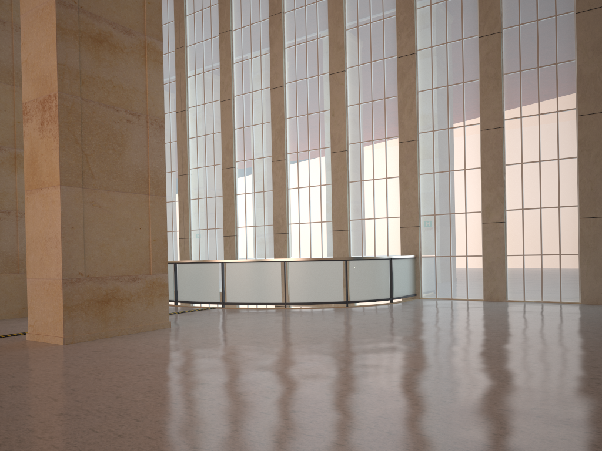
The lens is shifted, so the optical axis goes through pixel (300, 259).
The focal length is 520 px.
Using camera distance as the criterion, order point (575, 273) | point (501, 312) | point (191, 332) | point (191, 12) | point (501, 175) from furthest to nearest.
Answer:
point (191, 12)
point (501, 175)
point (575, 273)
point (501, 312)
point (191, 332)

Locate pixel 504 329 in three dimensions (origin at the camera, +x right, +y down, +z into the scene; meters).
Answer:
(4.82, 1.67, 12.35)

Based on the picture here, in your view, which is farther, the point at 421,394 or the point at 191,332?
the point at 191,332

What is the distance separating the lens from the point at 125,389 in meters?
7.46

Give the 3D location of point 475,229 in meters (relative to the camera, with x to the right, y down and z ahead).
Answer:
(6.68, -1.14, 19.94)

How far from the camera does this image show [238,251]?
26.7 metres

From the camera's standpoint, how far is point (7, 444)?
529cm

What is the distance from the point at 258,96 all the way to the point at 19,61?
36.9 feet

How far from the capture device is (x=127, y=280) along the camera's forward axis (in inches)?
508

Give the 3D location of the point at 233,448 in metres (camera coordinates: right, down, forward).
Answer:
(-0.65, 1.84, 5.06)

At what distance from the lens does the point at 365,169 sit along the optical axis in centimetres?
2253

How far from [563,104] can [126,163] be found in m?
14.8

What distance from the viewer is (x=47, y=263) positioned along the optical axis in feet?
38.7

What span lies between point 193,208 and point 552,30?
18.6 meters

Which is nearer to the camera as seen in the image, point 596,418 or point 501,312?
point 596,418

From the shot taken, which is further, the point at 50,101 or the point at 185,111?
the point at 185,111

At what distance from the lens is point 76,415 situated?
624cm

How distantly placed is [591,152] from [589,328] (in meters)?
8.08

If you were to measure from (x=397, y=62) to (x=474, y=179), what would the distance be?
19.4ft

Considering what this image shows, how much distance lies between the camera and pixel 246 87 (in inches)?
1031

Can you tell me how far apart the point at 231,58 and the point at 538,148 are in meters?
15.7

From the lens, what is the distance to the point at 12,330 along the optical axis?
14.0 metres

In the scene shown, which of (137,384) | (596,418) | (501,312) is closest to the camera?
(596,418)
